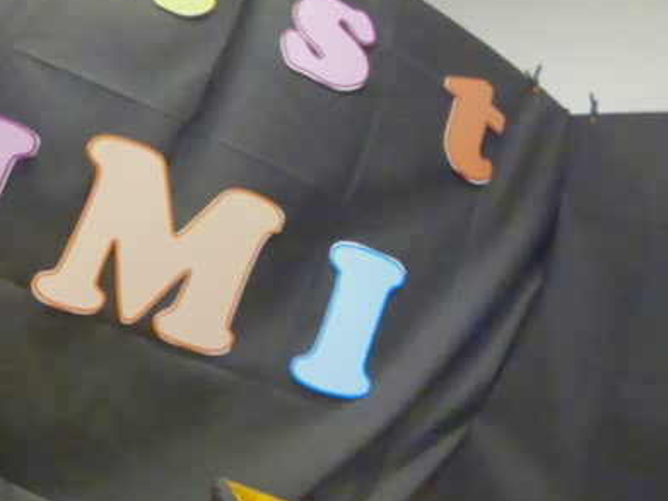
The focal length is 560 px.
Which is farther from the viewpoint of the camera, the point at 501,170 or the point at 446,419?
the point at 501,170

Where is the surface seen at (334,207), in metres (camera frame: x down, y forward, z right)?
(-0.091, 1.069, 0.003)

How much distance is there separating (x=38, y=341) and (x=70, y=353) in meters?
0.06

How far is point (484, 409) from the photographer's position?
116.6 cm

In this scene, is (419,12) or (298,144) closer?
(298,144)

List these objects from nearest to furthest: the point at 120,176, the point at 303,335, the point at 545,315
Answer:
the point at 120,176 < the point at 303,335 < the point at 545,315

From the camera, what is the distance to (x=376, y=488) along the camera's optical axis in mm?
1056

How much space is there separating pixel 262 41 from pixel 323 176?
0.32 metres

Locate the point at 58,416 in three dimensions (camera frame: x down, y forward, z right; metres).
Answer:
(0.310, 0.778, -0.421)

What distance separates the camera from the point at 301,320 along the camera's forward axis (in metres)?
1.01

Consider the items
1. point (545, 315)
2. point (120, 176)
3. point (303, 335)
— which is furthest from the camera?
point (545, 315)

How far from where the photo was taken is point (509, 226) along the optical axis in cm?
127.4

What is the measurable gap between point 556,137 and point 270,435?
1.09m

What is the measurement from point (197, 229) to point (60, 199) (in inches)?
9.29

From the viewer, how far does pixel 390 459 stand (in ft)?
3.53

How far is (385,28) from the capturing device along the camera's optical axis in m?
1.21

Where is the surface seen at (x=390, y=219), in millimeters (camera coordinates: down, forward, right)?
(-69, 1134, 117)

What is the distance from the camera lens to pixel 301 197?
1.03m

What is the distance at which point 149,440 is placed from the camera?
33.43 inches

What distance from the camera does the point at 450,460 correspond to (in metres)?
1.14

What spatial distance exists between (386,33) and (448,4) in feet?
3.88

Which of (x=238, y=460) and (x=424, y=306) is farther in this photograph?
(x=424, y=306)

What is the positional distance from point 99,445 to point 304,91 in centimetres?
83.1
